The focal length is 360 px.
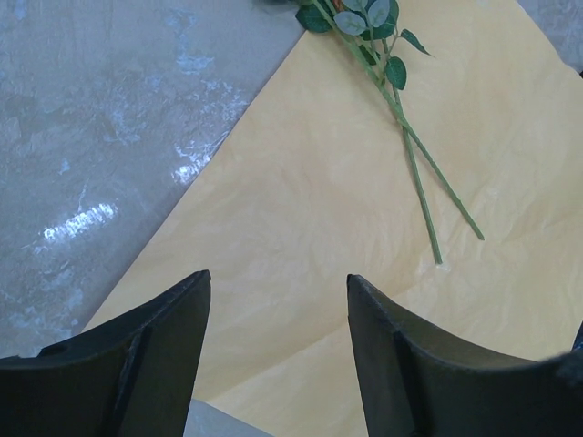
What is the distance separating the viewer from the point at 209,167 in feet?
0.999

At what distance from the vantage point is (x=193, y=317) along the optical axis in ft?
0.399

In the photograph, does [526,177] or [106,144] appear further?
[526,177]

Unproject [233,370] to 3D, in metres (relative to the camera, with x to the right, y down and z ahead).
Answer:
(-0.057, 0.132, 0.313)

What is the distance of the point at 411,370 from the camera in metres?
0.069

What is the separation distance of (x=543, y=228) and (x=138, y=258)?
1.609 feet

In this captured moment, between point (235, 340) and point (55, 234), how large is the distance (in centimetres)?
16.8

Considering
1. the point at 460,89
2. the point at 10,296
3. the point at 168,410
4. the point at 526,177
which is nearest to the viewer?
the point at 168,410

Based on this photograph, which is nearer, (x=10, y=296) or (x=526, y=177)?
(x=10, y=296)

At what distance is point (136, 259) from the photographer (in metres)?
0.282

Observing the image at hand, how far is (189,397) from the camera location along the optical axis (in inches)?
4.68

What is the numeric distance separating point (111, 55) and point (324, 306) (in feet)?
0.941

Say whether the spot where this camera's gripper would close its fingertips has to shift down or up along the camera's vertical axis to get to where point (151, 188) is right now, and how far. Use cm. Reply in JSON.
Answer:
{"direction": "up", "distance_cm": 5.2}

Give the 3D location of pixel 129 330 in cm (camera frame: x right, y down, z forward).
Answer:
(-4.1, 2.6, 8.5)

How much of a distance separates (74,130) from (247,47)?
0.163 m

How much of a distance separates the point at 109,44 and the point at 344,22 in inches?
7.86

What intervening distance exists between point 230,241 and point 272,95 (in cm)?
14.0

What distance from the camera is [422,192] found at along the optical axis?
389 mm

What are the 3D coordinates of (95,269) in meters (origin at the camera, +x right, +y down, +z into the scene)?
(-0.162, 0.039, 0.281)

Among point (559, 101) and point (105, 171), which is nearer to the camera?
point (105, 171)

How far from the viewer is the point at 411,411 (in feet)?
0.224

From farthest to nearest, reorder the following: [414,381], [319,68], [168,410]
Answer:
1. [319,68]
2. [168,410]
3. [414,381]

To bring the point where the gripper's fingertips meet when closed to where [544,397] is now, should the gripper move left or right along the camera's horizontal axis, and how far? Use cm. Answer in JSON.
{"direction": "right", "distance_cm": 3.5}

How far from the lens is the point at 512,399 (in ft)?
0.141

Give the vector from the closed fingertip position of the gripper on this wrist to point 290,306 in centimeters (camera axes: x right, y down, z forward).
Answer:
(0.1, 5.5, 18.6)

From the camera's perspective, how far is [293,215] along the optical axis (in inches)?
13.23

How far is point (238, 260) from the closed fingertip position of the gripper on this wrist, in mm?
173
